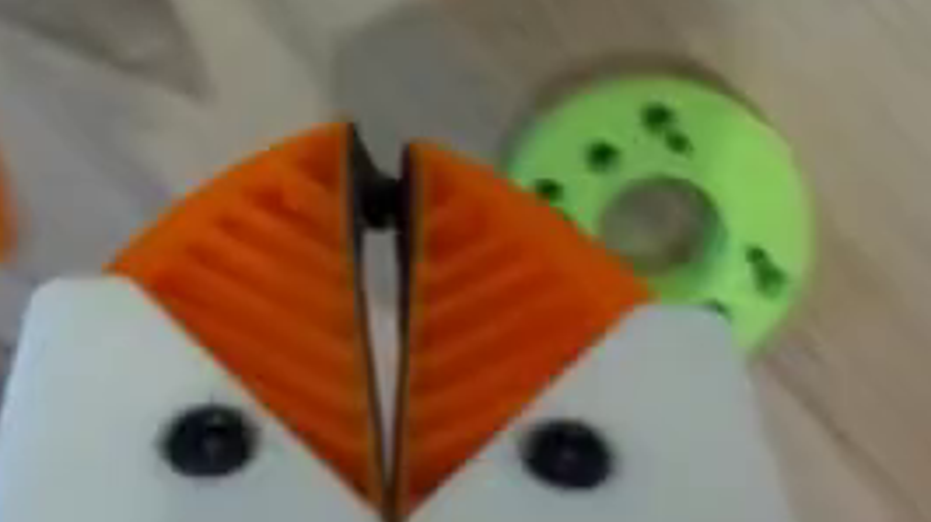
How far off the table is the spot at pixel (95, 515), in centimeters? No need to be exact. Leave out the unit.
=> 29
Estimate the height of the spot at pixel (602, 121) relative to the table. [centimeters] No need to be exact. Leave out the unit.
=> 2
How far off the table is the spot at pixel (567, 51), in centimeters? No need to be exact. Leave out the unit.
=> 0
